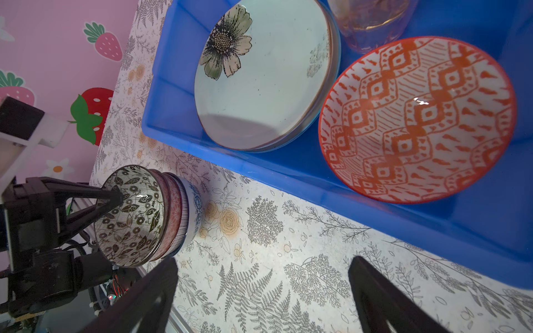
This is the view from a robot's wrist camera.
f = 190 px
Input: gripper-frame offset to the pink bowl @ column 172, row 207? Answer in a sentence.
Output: Using the gripper's own axes, the move from the fingertips to the pink bowl @ column 172, row 207 is 11.2 cm to the left, 6.7 cm down and 12.6 cm forward.
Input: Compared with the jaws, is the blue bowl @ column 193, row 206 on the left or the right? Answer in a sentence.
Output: Aligning the TCP with the blue bowl @ column 193, row 206 requires a shift to the left.
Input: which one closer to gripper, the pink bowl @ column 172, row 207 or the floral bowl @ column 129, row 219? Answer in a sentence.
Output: The jaws are nearer to one of the pink bowl @ column 172, row 207 and the floral bowl @ column 129, row 219, namely the pink bowl.
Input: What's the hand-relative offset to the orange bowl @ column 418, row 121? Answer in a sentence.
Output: For the tool tip to get to the orange bowl @ column 418, row 121, move it 14.3 cm to the right, 4.2 cm up and 10.3 cm forward.
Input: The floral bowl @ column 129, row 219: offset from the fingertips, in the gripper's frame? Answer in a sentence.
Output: In the end effector's own frame, reaching the floral bowl @ column 129, row 219 takes a move of 19.7 cm to the left, 11.1 cm down and 15.4 cm forward.
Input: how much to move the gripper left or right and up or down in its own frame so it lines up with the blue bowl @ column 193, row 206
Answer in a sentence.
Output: To line the gripper up with the blue bowl @ column 193, row 206 in its own frame, it should move 9.5 cm to the left and 8.2 cm down.
